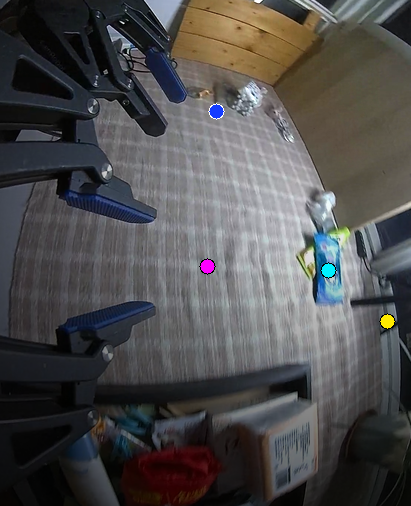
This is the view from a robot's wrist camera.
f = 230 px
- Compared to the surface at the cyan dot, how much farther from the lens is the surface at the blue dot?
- 84 mm
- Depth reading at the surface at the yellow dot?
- 376 mm
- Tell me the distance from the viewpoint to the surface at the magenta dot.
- 285 mm
